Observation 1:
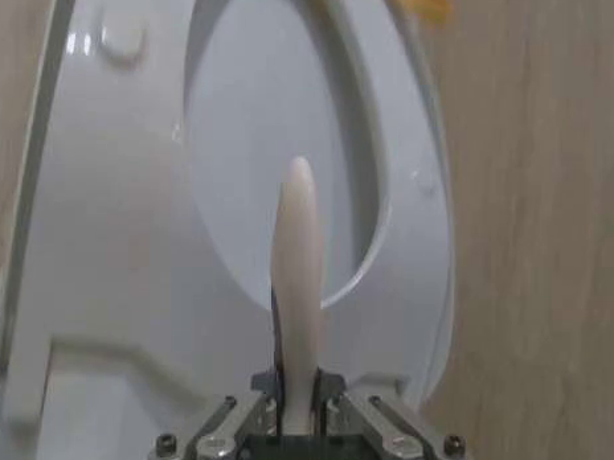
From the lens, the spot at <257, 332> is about 13.5 inches away.
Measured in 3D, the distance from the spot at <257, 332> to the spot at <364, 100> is 8.8 inches.
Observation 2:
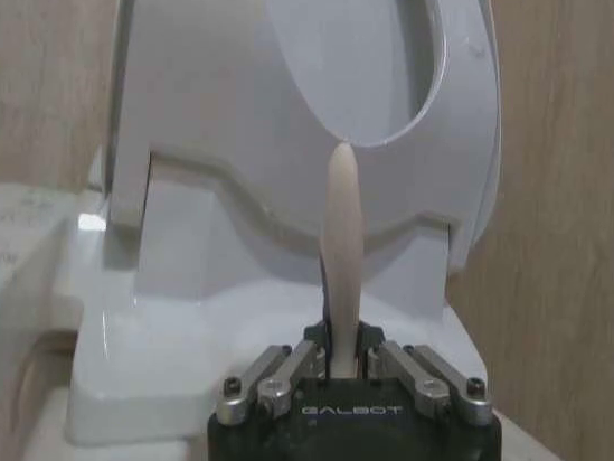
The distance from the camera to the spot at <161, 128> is 11.3 inches.
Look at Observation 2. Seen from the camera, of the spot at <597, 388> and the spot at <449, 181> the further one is the spot at <597, 388>.
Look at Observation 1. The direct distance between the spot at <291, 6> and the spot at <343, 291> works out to 9.2 inches.
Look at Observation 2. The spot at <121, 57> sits 10.9 inches from the camera.
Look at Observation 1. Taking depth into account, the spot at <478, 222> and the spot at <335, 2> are 17.0 inches apart.
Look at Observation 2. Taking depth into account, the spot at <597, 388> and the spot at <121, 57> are 26.5 inches apart.
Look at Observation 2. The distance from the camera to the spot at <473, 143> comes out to 15.4 inches.
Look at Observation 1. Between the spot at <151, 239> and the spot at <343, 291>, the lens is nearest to the spot at <151, 239>.
